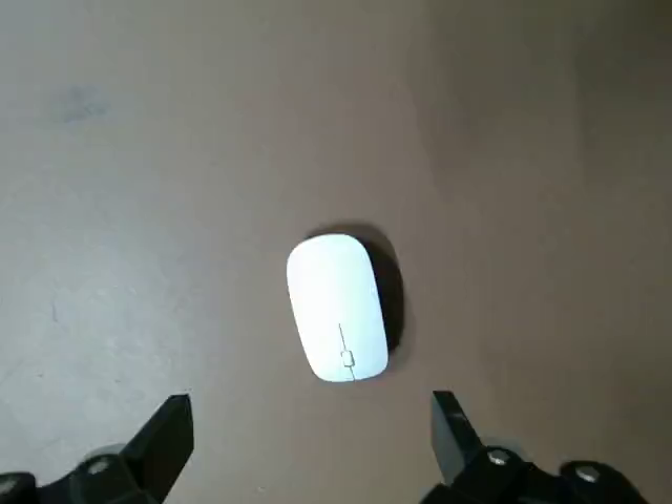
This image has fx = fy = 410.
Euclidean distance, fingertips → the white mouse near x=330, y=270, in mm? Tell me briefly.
The distance separating the white mouse near x=330, y=270 from the fingertips is 117 mm.
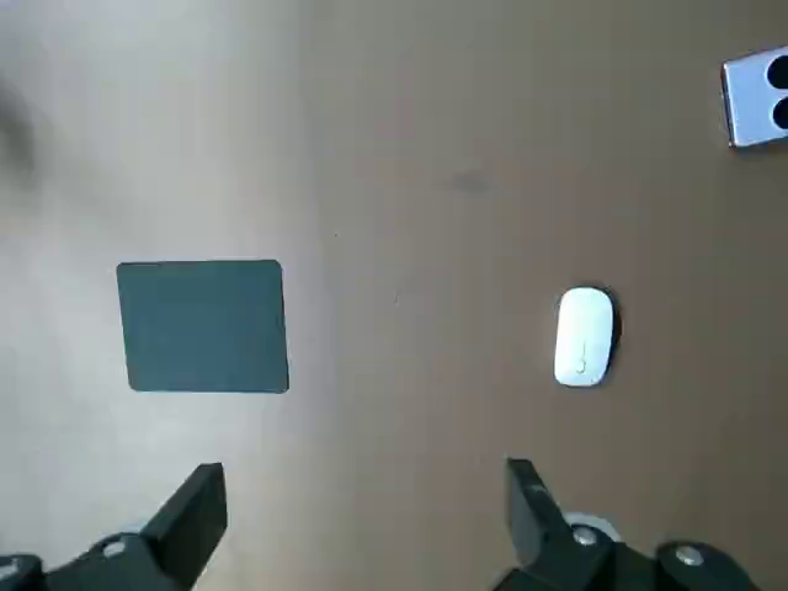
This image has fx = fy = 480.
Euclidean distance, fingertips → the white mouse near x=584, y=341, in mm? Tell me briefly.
The distance separating the white mouse near x=584, y=341 from the fingertips is 424 mm.
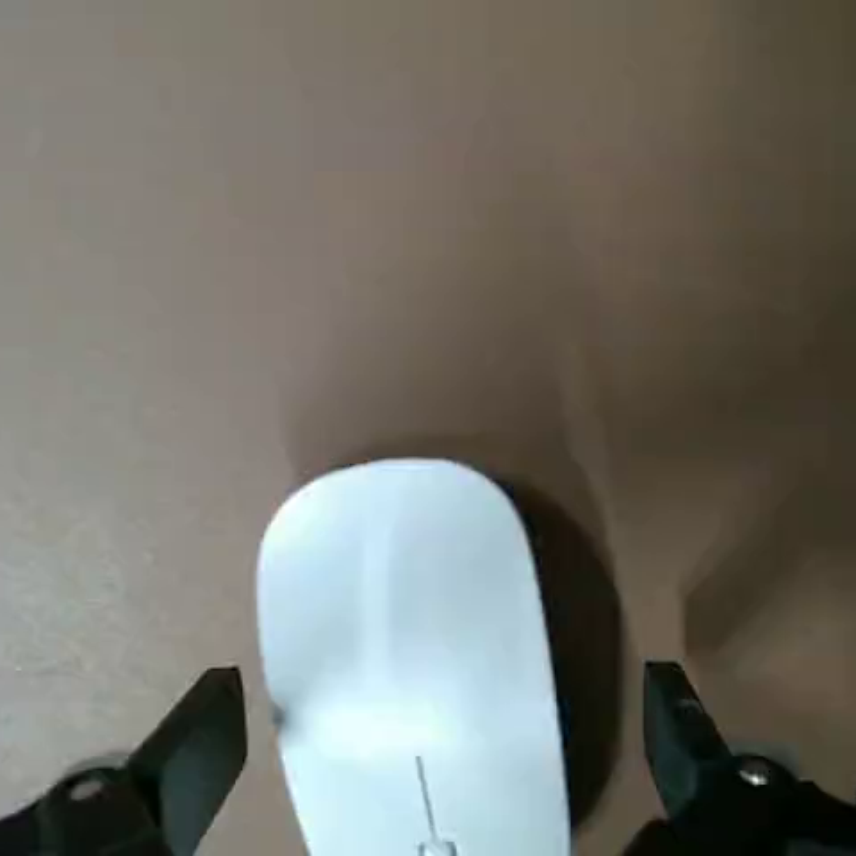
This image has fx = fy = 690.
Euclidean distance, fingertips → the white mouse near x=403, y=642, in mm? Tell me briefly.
The distance separating the white mouse near x=403, y=642 from the fingertips is 24 mm.
